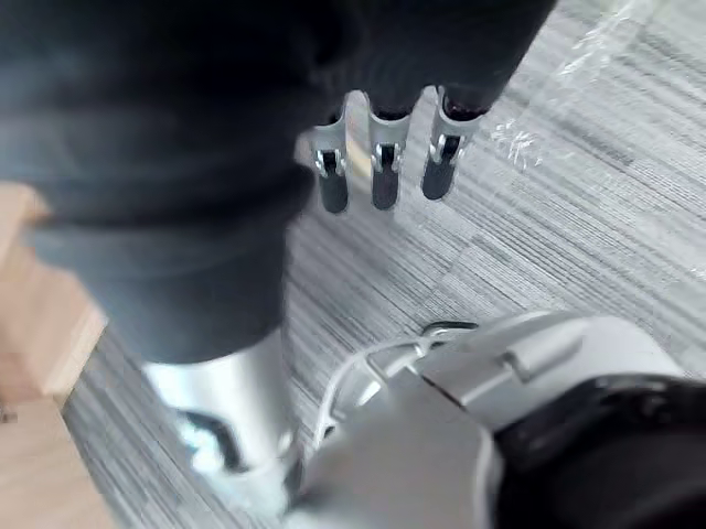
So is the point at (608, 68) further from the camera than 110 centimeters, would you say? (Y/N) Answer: N
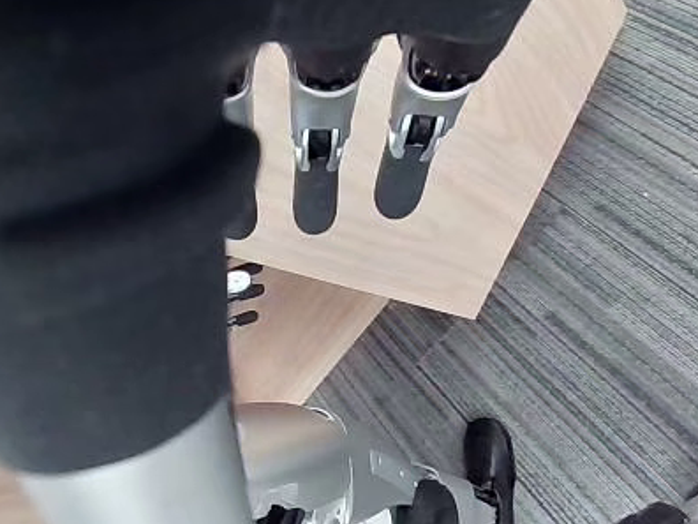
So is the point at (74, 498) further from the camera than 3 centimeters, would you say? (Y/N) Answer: Y
